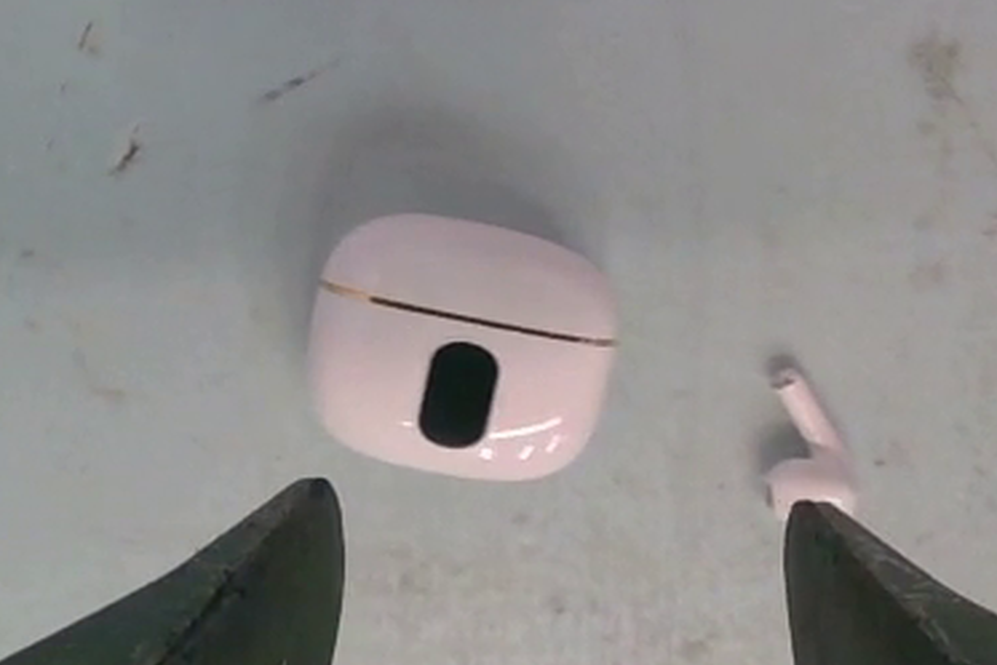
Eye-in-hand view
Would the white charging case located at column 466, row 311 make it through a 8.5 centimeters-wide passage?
yes

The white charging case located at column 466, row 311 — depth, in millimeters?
approximately 195 millimeters

